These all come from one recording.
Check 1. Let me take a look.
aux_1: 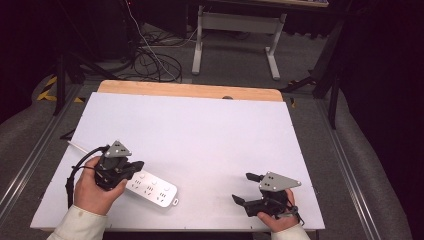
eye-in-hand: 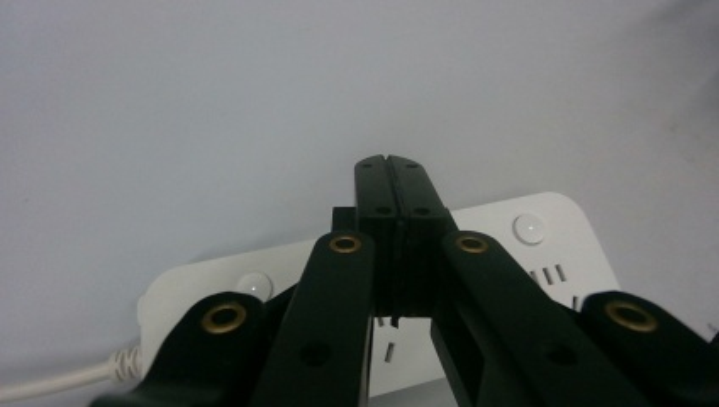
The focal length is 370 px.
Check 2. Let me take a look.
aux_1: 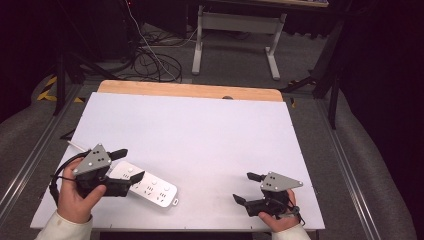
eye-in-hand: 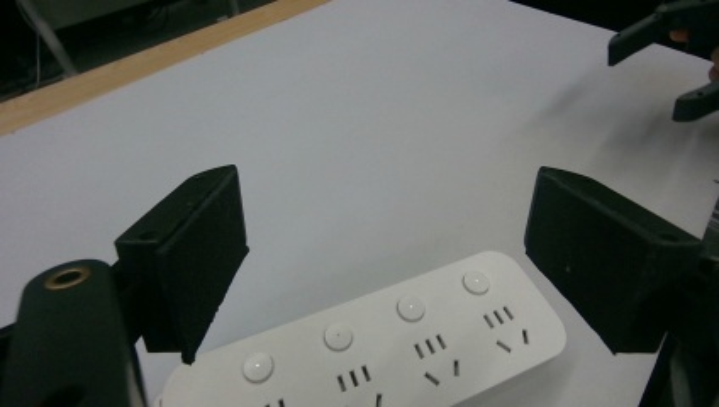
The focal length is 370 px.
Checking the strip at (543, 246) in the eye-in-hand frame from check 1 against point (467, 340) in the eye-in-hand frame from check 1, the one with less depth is point (467, 340) in the eye-in-hand frame from check 1.
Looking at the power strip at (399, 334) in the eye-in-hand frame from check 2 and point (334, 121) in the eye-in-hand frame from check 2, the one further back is point (334, 121) in the eye-in-hand frame from check 2.
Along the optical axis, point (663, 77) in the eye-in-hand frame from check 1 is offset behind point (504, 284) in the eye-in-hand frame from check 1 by 18.7cm.
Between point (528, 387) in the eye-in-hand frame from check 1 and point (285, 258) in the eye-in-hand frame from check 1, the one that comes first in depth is point (528, 387) in the eye-in-hand frame from check 1.
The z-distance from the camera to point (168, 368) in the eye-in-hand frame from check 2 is 20.7cm.
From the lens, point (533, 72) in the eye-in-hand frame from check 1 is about 24.8cm away.
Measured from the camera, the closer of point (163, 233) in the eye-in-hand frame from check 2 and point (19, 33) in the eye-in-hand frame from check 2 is point (163, 233) in the eye-in-hand frame from check 2.
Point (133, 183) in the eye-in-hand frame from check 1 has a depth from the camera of 20.1cm.
